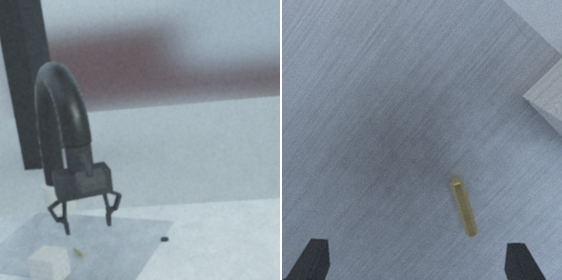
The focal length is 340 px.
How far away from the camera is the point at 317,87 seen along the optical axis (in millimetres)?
192

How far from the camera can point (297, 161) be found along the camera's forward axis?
206 mm

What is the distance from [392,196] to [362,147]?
37mm

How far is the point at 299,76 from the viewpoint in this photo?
190 millimetres

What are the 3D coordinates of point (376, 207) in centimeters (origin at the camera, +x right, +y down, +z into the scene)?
(-2.9, 4.3, 21.7)

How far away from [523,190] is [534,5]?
0.355ft

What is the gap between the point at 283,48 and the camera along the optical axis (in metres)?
0.185

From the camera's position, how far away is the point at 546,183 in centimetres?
21.5

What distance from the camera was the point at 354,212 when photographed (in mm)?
218

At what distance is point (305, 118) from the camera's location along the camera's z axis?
0.648 ft

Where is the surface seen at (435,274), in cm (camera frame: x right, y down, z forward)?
(0.9, 9.2, 23.5)

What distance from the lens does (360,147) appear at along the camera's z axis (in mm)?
204

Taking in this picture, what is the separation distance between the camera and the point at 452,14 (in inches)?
7.17

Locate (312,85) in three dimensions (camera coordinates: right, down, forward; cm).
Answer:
(-6.2, -3.1, 19.2)
